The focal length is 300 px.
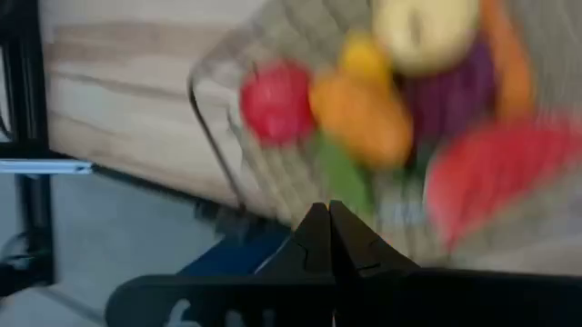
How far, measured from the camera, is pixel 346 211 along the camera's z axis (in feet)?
0.310

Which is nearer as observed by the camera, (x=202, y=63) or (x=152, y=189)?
(x=202, y=63)

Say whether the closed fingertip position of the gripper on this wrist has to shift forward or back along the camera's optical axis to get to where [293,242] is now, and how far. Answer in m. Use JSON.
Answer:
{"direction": "back", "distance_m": 0.036}

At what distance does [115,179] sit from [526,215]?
23.32 inches

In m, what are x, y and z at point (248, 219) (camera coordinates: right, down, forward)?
(-0.064, 0.077, 0.406)

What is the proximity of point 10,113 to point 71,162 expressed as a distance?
0.163 metres

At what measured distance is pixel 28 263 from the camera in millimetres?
573

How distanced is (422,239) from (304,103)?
0.214 metres

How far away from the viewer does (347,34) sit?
13.11 inches

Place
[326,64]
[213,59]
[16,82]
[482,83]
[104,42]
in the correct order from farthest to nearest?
[16,82]
[104,42]
[213,59]
[326,64]
[482,83]

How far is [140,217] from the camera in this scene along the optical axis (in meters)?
0.510

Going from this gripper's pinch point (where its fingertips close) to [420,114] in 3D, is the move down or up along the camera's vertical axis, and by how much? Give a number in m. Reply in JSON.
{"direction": "up", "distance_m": 0.062}

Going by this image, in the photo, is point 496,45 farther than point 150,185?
No

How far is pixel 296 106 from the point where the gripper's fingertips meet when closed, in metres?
0.173

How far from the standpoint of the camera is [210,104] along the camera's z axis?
0.415m

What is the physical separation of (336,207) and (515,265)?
0.323 meters

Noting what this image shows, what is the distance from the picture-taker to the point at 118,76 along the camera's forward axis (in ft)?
1.540

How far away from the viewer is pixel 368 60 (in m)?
0.245

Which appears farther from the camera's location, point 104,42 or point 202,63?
point 104,42

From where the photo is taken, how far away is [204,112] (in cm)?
42.1

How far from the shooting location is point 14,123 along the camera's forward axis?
0.531 meters

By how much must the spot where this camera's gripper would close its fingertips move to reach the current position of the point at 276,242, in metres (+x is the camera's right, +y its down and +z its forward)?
(-0.035, 0.089, 0.291)

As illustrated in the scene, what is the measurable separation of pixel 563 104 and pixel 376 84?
189 millimetres

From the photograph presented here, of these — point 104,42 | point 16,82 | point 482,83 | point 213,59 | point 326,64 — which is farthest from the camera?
point 16,82

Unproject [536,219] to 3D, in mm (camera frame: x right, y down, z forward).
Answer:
(247, 57, 297)

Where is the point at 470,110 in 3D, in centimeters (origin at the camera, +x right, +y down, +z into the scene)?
(15.3, -4.7, 25.4)

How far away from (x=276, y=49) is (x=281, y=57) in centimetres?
1.2
